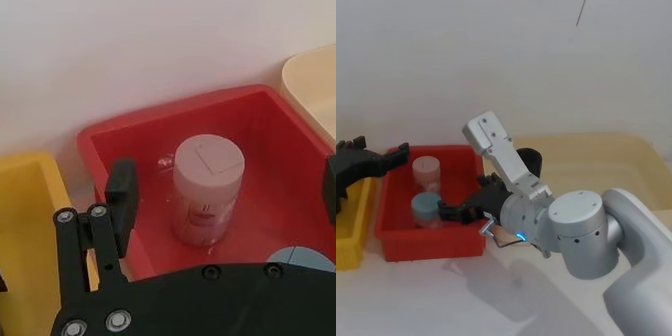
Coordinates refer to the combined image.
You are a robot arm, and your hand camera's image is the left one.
<question>Tell me how wide the pink-lidded jar at column 208, row 189 is. In meters, please. Digits only.</question>
<answer>0.046</answer>
<question>Guess how far the pink-lidded jar at column 208, row 189 is from the lens. In meters, please. Digits only.</question>
<answer>0.295</answer>
<question>How long is the pink-lidded jar at column 208, row 189 from one end to the other, in meters? Digits only.</question>
<answer>0.090</answer>
